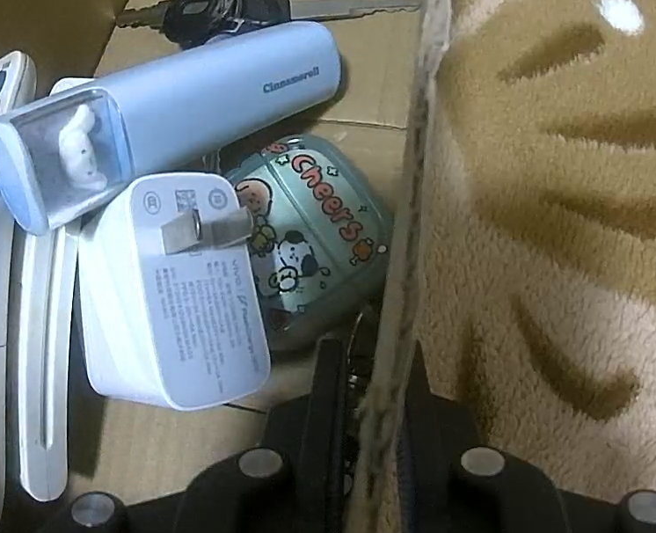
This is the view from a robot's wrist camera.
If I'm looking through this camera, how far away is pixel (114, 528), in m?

Approx. 0.068 m.

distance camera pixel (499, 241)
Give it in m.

Approx. 0.165 m.

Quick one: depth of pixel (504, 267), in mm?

Approx. 162 mm.

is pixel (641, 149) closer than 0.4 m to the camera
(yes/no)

Yes.

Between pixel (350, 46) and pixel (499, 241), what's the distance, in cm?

Approx. 9.2 cm.

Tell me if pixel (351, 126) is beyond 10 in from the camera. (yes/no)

No.

